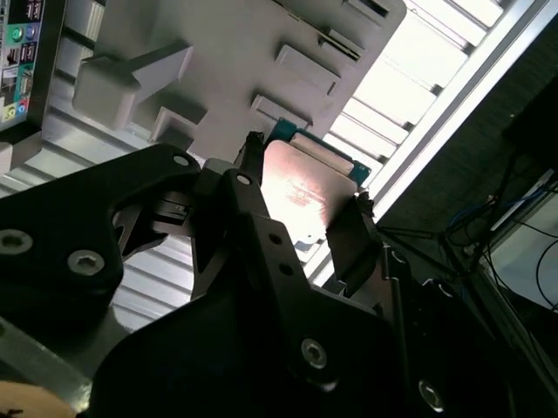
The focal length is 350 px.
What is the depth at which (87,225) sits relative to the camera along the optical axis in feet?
0.234

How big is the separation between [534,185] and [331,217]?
1.110m

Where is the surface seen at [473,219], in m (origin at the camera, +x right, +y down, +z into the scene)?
(0.712, 0.042, 1.245)

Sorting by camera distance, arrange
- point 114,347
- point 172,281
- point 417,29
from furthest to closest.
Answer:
point 172,281 → point 417,29 → point 114,347

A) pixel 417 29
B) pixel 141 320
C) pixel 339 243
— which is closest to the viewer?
pixel 339 243

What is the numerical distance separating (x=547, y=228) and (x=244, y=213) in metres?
1.439

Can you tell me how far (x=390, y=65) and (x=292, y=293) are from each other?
0.288 meters

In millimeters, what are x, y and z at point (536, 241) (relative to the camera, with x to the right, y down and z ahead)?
(919, 122, 1213)

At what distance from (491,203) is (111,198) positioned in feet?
4.399

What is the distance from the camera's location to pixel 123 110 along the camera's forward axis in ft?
0.615

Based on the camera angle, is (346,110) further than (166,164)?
Yes

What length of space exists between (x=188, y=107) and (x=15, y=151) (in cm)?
16.0

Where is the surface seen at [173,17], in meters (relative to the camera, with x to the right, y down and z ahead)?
(-0.087, -0.158, 0.286)

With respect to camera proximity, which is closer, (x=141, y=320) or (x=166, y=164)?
(x=166, y=164)

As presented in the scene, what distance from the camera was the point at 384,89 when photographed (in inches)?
12.36

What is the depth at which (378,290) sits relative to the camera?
0.102 metres

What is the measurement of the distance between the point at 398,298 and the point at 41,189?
0.089 metres

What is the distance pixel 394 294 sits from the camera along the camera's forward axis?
0.093 metres

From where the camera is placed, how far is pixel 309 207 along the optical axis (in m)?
0.153

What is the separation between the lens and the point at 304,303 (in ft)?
0.236

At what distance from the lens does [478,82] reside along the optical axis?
306 mm

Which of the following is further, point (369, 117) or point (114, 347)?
point (369, 117)

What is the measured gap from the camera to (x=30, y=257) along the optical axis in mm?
60
